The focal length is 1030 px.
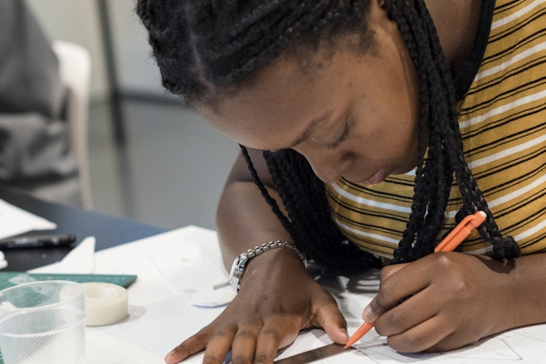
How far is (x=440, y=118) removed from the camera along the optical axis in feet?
3.42

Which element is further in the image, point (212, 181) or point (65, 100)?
point (212, 181)

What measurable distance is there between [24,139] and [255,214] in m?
1.10

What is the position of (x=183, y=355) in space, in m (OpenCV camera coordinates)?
(-0.09, 0.18, 1.05)

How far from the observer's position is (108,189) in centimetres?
428

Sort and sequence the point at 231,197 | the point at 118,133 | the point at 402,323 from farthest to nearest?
1. the point at 118,133
2. the point at 231,197
3. the point at 402,323

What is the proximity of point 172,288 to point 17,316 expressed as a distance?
336mm

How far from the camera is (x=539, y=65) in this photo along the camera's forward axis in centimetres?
106

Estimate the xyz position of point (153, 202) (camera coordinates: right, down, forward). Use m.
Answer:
(-0.47, 0.08, 4.03)

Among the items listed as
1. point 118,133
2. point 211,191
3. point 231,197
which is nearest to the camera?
point 231,197

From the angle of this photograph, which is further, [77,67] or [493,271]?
[77,67]

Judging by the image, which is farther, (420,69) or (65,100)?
(65,100)

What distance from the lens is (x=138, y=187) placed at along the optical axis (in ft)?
13.9

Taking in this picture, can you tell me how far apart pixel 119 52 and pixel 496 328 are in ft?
16.6

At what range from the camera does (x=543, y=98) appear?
1069 millimetres

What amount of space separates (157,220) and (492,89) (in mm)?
2795

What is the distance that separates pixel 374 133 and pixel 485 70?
0.58 feet

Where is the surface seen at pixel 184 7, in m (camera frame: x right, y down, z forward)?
(-0.08, -0.16, 0.94)

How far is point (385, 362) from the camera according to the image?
98 centimetres

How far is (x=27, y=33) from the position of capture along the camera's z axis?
239 cm

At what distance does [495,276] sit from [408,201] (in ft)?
0.59

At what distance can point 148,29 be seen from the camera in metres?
1.00

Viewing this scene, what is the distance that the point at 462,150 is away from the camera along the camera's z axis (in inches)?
42.4
